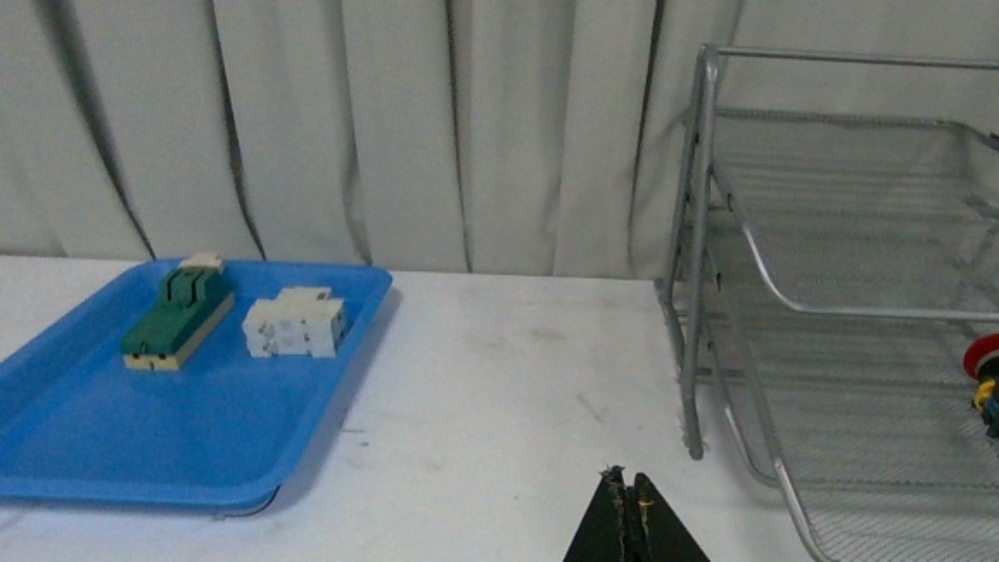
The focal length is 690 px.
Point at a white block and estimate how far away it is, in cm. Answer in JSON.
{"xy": [296, 325], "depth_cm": 58.6}
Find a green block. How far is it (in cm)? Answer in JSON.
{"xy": [178, 319], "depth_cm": 59.0}
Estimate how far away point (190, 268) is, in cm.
63.0
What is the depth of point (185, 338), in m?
0.585
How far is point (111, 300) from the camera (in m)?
0.624
